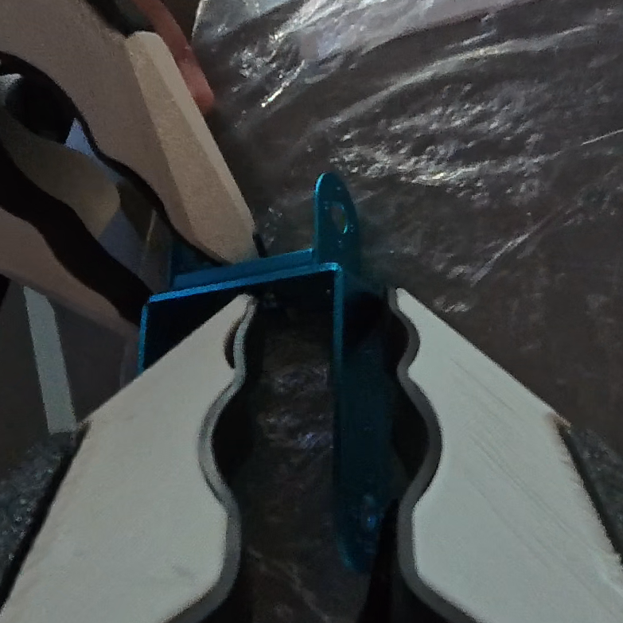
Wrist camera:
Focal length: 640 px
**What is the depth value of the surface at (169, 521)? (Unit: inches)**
3.0 in

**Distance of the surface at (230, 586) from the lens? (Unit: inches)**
2.7 in

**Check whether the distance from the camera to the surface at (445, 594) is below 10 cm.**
yes

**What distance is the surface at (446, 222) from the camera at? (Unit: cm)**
15.6 cm

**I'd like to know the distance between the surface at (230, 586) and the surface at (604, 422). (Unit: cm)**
9.0 cm

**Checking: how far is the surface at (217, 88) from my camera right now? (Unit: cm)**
20.4 cm

